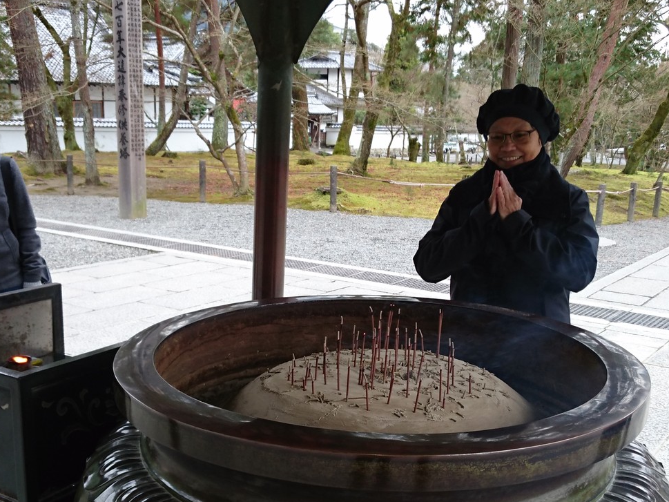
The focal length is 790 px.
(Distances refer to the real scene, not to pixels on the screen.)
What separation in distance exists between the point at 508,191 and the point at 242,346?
935 mm

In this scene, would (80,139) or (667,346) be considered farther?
(80,139)

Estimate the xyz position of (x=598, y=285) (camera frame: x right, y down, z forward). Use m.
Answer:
(2.96, 0.40, 8.87)

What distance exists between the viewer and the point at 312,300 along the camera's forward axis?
8.13ft

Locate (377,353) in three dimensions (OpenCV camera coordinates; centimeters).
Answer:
(12, 29, 221)

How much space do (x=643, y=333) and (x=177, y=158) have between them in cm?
1948

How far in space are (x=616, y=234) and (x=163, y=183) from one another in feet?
33.9

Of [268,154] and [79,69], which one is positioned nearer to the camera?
[268,154]

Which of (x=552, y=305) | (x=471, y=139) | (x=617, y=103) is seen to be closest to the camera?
(x=552, y=305)

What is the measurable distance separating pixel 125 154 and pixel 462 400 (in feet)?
38.7

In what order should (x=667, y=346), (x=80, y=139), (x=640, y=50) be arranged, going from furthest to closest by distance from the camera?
(x=80, y=139) > (x=640, y=50) > (x=667, y=346)

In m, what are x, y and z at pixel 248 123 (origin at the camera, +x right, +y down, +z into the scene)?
(-1.84, -2.70, 17.10)

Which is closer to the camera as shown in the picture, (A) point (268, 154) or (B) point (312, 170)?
(A) point (268, 154)

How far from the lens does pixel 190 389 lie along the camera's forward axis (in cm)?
214

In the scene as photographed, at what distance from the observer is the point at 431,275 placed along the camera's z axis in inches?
107

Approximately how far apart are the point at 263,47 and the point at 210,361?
135cm

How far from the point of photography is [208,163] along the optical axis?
2274cm

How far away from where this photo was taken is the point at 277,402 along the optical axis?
74.4 inches

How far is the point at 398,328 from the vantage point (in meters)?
2.49

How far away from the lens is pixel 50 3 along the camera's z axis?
55.2 feet

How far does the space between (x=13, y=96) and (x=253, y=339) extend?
17129 mm

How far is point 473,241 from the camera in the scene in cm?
255

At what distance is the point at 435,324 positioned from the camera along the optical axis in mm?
2487
